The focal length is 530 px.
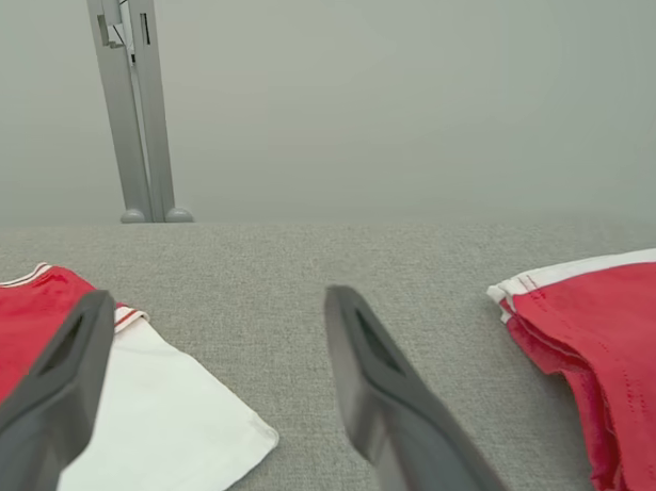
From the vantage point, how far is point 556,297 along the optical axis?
32.0 cm

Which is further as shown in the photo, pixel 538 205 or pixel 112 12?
pixel 538 205

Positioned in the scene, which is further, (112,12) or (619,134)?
(619,134)

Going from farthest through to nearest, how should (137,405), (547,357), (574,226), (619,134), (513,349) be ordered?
1. (619,134)
2. (574,226)
3. (513,349)
4. (547,357)
5. (137,405)

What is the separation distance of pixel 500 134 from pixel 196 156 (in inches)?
15.26

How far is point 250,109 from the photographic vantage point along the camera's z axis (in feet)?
2.238

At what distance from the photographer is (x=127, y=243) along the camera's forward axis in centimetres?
40.8

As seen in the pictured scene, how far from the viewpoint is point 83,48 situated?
2.028 feet

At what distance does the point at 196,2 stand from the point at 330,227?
0.350 metres

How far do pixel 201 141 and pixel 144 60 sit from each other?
0.411ft

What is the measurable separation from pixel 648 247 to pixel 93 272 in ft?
1.355

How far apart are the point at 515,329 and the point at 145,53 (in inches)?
20.82

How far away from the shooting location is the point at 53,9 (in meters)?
0.591

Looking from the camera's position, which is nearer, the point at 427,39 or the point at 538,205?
the point at 427,39

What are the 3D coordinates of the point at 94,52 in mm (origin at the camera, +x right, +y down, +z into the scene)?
(-288, -244, 623)

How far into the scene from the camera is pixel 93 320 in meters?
0.092

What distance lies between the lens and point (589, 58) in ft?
2.297

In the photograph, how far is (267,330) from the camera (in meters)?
0.319

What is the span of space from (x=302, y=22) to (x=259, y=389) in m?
0.493

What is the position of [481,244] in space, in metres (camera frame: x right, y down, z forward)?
(0.112, 0.000, 0.440)

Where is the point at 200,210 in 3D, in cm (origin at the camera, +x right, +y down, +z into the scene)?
(-18.2, -5.1, 74.8)

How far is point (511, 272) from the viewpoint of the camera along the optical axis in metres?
0.404

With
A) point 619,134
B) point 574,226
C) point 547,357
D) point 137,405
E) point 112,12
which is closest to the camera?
point 137,405
